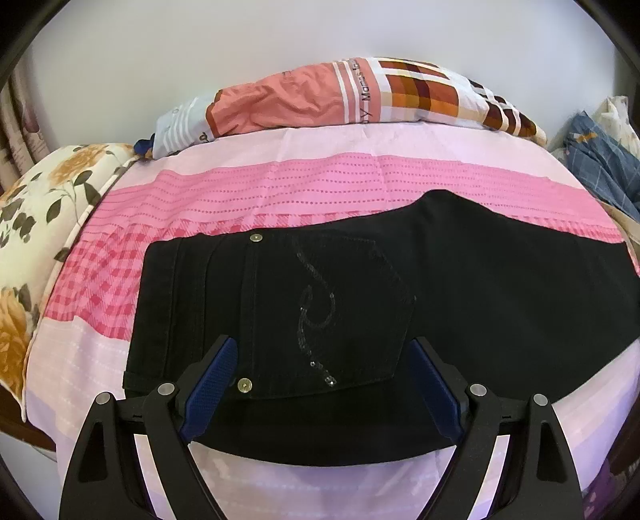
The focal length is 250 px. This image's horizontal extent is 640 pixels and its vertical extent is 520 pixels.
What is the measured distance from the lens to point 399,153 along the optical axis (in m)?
0.349

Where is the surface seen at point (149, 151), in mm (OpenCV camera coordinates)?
(-387, -269, 410)

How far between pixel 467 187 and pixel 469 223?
120 millimetres

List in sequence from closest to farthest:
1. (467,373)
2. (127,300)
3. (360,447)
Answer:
1. (360,447)
2. (467,373)
3. (127,300)

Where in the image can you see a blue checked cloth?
(600, 159)

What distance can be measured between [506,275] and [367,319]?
0.147 metres

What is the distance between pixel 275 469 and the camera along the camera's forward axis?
0.122 m

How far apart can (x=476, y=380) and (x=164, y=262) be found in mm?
260

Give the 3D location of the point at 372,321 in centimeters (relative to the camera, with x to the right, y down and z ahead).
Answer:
(3.6, 3.5, 16.7)

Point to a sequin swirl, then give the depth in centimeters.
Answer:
(315, 315), 16.7 centimeters

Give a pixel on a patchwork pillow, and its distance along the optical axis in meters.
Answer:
[352, 92], 0.382 meters

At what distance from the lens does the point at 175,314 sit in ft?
0.526

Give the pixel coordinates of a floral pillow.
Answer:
[36,223]

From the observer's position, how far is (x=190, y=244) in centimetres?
18.7

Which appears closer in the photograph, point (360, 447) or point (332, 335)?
point (360, 447)

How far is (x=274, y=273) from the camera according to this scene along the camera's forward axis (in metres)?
0.177

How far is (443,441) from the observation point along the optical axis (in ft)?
0.384

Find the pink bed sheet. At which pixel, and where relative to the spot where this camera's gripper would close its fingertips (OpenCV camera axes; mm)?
(320,180), offset (0, -151, 171)

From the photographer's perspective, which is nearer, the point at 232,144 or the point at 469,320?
the point at 469,320

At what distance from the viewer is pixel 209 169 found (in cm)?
35.6

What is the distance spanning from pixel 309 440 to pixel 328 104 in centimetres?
50.8

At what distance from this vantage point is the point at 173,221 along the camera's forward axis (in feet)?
0.903
